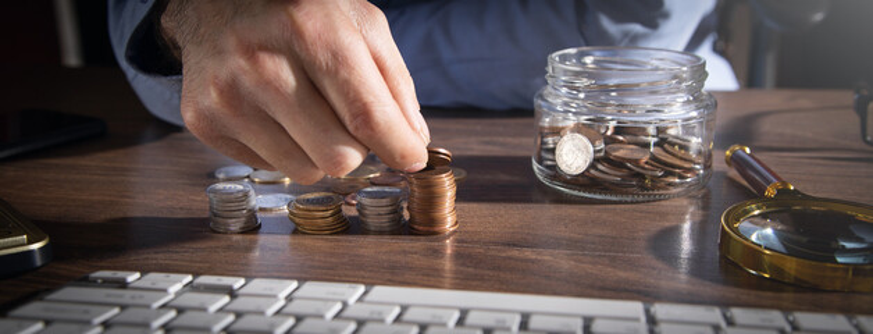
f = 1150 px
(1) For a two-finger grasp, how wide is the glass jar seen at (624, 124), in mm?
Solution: 83
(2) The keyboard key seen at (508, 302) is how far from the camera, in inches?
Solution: 15.8
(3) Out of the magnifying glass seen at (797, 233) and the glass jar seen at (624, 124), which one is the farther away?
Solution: glass jar
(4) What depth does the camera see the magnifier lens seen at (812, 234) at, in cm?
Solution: 44.5
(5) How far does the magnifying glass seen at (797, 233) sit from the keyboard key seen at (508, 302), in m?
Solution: 0.126
